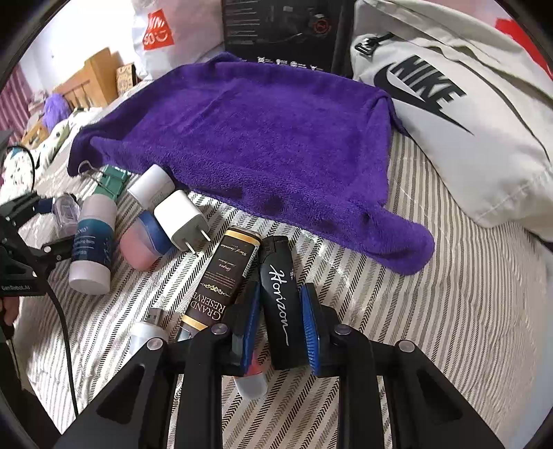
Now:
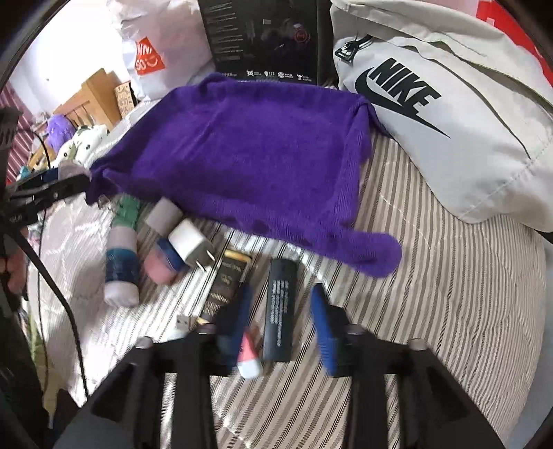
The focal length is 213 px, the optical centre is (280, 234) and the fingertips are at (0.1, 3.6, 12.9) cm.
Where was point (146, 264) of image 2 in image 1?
[124, 242]
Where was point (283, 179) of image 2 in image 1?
[297, 158]
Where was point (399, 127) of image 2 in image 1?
[419, 123]
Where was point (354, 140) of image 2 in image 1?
[378, 125]
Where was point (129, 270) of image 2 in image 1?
[102, 248]
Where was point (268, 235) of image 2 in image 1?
[279, 218]
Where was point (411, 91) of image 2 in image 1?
[436, 87]
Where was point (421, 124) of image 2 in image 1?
[444, 120]
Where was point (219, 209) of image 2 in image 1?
[223, 179]
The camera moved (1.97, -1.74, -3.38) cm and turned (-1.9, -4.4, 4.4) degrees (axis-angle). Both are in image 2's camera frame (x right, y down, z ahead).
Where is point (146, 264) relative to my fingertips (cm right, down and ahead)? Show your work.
In image 1: (124, 242)
Lens distortion: too large to triangulate
Estimated depth ≈ 16.3 cm
Right of the camera ≈ -12.1 cm
Down from the camera ≈ 2.7 cm
Offset = (right, down, depth) − fingertips = (-12.1, 2.7, 16.3) − (0.1, 3.6, 12.9) = (-12.2, -0.9, 3.4) cm
Between the fingers? no
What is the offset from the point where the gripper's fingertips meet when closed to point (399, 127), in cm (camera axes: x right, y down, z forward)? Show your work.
In image 1: (419, 123)
Lens distortion: too large to triangulate
Estimated depth ≈ 18.5 cm
Right of the camera ≈ 13.0 cm
Down from the camera ≈ -11.7 cm
Offset = (right, down, depth) − fingertips = (13.0, -11.7, 18.5) − (0.1, 3.6, 12.9) = (12.9, -15.3, 5.6) cm
Between the fingers? no
